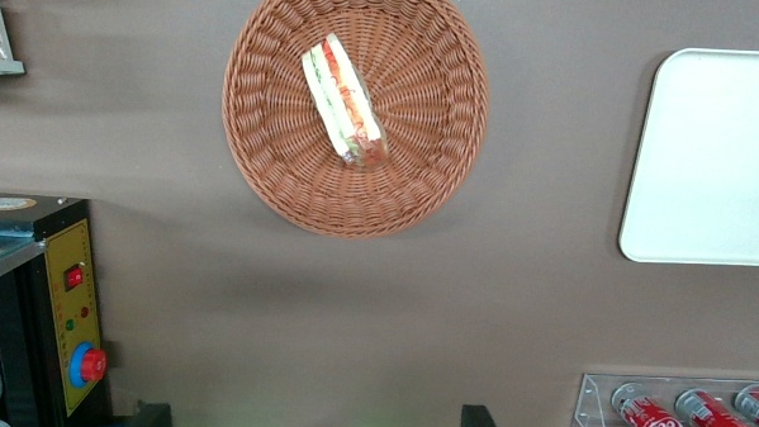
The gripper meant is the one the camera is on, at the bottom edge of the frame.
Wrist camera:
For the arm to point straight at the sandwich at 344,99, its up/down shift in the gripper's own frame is 15.2 cm up.
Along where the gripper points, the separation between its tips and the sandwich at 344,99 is 36.3 cm.
